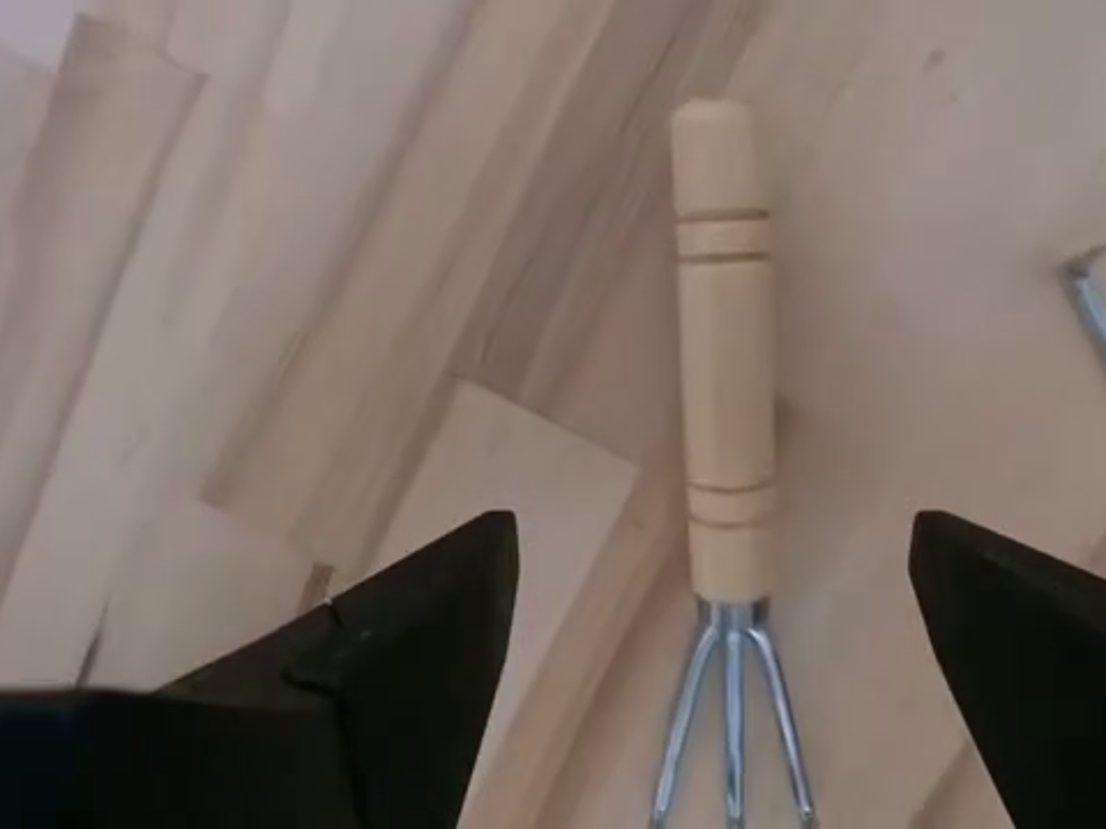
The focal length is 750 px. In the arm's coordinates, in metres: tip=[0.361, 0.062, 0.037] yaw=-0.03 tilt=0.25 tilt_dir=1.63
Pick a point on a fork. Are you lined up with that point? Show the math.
Fork: pixel (717, 530)
Going straight down, the gripper lands at: (711, 504)
Gap right in the picture ≈ 0.001 m
Gap up in the picture ≈ -0.006 m
Picture right, in the arm's axes = (cos(yaw), sin(yaw)) = (cos(-0.03), sin(-0.03)) = (1.000, -0.030)
Picture up, in the arm's axes = (-sin(yaw), cos(yaw)) = (0.030, 1.000)
Move = gap right · picture right + gap up · picture up = 0.001 · (1.000, -0.030) + (-0.006) · (0.030, 1.000) = (0.001, -0.006) m
Goal = tip + move = (0.361, 0.062) + (0.001, -0.006) = (0.362, 0.056) m
Length of the move = √(0.001² + (-0.006)²) = 0.006 m
Lined up (within 0.02 m)? 0.006 < 0.02, so yes
